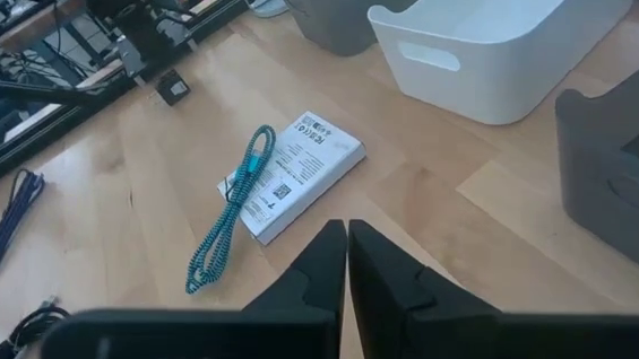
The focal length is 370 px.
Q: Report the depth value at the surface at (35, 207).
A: 0.482 meters.
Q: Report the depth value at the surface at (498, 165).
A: 0.264 meters.
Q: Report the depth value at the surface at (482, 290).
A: 0.214 meters.
